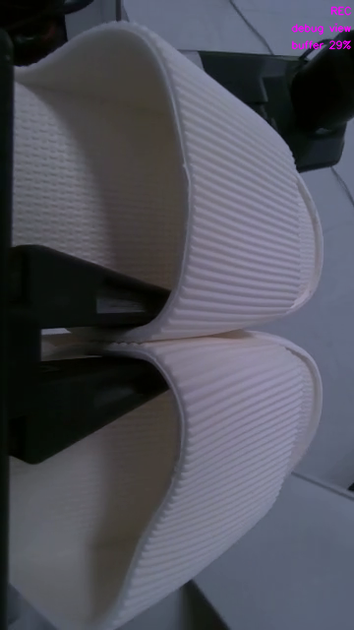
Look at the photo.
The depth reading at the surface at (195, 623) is 51cm.
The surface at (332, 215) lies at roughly 107cm from the camera.
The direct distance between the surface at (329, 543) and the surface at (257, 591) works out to 13cm.
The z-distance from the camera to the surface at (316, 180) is 108cm.
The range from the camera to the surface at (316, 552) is 48cm.
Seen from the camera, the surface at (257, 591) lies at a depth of 46cm.
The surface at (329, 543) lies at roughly 49cm from the camera.
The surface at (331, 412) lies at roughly 89cm from the camera.
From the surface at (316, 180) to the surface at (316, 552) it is 103cm.
